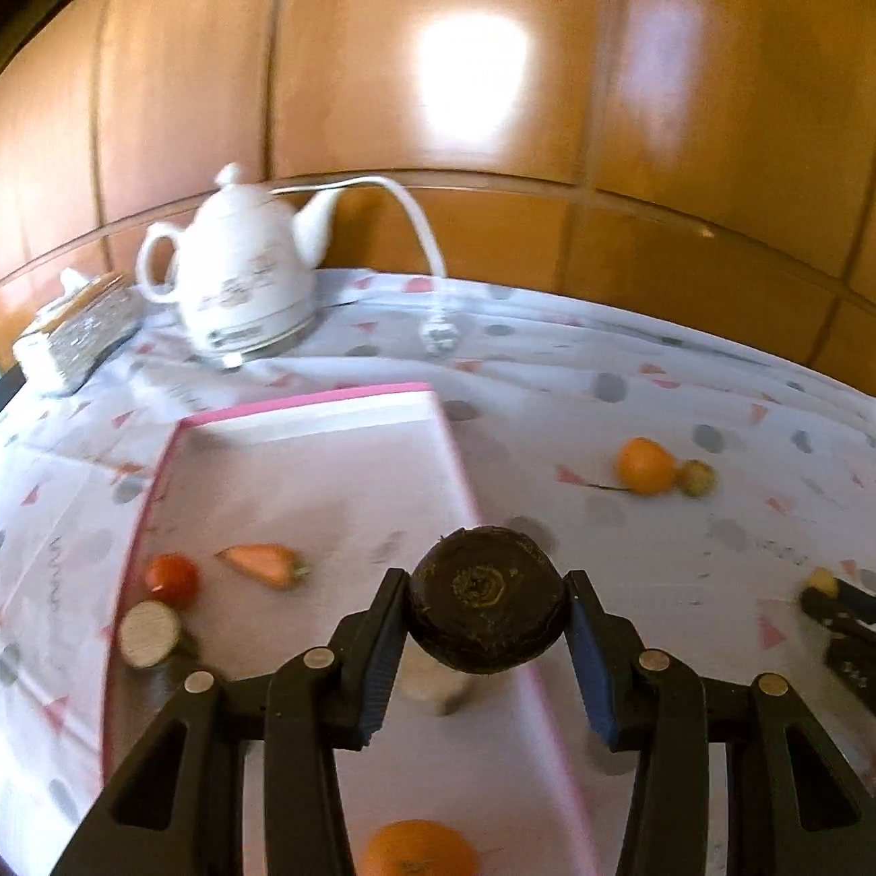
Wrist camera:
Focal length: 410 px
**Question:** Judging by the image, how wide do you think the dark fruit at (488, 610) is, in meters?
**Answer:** I'd say 0.041 meters.

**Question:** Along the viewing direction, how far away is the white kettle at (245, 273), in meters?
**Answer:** Estimated at 0.289 meters.

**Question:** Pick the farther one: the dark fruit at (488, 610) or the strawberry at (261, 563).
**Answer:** The strawberry lies farther out.

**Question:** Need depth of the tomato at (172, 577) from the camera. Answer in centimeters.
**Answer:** The tomato at (172, 577) sits about 15.6 centimeters away.

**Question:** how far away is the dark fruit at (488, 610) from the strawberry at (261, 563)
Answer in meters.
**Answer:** 0.134 meters

